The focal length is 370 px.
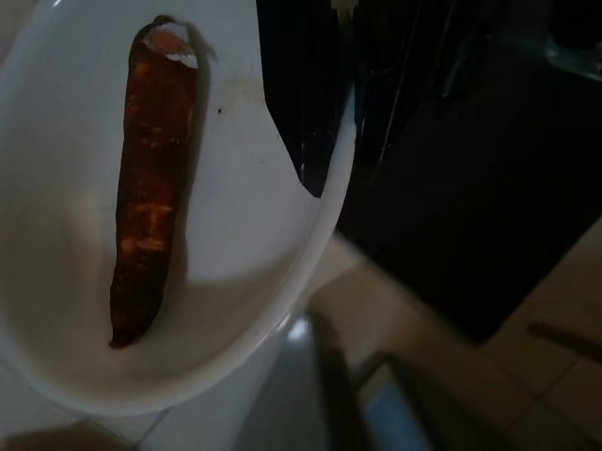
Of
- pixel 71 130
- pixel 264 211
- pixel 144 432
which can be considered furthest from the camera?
pixel 144 432

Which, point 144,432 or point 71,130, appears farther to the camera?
point 144,432

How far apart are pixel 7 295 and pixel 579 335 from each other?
0.95m

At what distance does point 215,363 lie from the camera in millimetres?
95

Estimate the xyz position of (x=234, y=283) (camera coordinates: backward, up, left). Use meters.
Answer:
(-0.127, -0.017, 0.023)

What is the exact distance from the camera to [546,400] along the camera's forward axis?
79.6 centimetres

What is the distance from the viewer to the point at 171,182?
0.15m

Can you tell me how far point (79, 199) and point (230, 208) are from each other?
0.08 meters

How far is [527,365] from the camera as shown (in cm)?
77.6

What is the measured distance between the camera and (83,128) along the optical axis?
163 millimetres

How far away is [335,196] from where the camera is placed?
0.08 m

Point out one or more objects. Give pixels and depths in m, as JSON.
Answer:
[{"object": "white plate", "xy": [85, 348], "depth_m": 0.134}]

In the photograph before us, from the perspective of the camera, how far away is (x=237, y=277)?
0.13 meters

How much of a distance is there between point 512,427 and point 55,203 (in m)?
0.96

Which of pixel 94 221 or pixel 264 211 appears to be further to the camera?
pixel 94 221

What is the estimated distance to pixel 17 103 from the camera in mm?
158

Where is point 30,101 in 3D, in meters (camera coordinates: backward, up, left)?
(-0.160, 0.057, 0.117)

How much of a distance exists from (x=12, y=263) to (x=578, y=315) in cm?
93.4
